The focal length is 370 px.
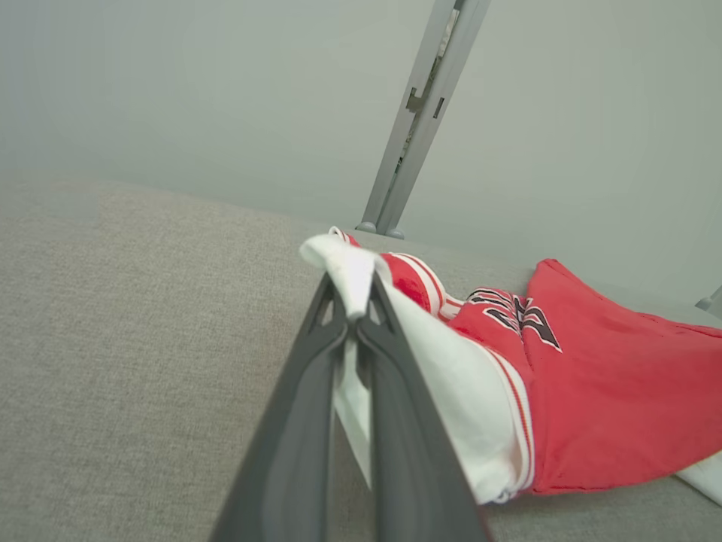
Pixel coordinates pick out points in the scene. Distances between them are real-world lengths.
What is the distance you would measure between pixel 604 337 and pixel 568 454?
5.94 inches

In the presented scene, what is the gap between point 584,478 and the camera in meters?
0.211

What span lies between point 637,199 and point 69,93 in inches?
43.01

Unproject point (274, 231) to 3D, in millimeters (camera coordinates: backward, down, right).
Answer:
(-367, -41, -87)

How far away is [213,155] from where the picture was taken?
613 millimetres

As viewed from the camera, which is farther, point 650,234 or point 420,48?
point 650,234

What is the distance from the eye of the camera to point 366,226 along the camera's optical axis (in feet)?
2.415

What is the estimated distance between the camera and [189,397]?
19.6 centimetres

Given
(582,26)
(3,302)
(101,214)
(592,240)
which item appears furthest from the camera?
(592,240)

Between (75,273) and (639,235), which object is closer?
(75,273)

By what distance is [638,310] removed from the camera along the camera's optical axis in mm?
481

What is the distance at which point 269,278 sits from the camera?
11.62 inches

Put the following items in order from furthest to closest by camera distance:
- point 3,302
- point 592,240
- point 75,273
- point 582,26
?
point 592,240 → point 582,26 → point 75,273 → point 3,302

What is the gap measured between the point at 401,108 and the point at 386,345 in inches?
24.40

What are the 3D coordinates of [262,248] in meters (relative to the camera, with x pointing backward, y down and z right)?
(-0.328, -0.021, -0.089)

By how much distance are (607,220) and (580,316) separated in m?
0.598

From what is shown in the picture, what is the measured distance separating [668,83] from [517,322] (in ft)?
2.268

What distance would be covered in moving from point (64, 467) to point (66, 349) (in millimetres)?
68

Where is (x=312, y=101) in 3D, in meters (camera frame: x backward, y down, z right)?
(-0.589, -0.281, -0.079)

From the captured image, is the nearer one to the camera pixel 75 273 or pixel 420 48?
pixel 75 273

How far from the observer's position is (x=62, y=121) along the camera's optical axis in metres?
0.541

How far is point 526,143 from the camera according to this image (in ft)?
2.260

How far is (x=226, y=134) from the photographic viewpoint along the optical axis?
1.959ft
